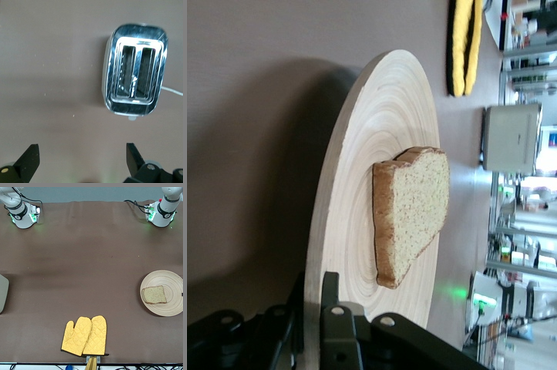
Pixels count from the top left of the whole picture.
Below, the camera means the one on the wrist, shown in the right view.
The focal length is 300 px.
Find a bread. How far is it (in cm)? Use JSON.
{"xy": [414, 212], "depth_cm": 26.9}
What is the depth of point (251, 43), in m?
0.159
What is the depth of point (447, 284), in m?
0.719
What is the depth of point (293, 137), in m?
0.194
